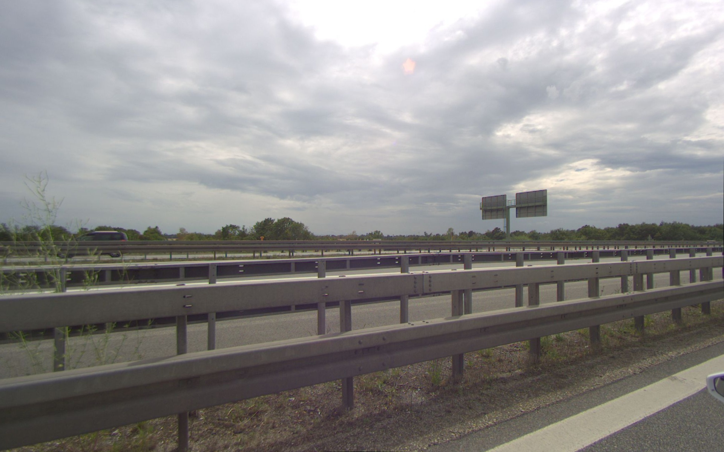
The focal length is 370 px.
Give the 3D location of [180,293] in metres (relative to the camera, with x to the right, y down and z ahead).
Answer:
(-4.19, 1.40, 8.42)

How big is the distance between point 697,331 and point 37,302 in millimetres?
11716

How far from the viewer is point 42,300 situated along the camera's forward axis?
24.2 feet

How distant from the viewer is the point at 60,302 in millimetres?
7274

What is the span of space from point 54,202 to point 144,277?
122 cm

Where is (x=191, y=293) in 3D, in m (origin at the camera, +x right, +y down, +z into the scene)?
(-3.91, 1.42, 8.37)

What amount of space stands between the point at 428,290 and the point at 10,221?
3.31 metres

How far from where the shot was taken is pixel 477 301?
8.21 meters

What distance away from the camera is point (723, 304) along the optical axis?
7932 mm

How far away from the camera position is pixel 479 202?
7306 centimetres

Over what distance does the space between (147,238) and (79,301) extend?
11255 millimetres

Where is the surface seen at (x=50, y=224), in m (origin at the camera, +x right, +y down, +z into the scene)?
(-2.32, -0.03, 2.74)

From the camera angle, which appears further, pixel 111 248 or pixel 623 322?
pixel 111 248

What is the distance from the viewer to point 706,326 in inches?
246

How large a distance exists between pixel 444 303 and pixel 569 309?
368 centimetres

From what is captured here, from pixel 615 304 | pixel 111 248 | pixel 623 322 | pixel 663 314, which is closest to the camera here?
pixel 615 304

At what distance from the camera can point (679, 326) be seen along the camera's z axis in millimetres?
6135

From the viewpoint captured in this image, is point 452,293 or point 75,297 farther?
point 75,297

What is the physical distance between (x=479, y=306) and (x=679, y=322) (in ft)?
10.9

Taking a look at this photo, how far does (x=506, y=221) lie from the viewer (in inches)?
2653

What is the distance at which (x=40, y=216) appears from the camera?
2731 millimetres

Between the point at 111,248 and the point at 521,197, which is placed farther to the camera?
the point at 521,197

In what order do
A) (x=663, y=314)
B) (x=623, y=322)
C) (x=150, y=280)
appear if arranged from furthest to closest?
(x=663, y=314), (x=623, y=322), (x=150, y=280)
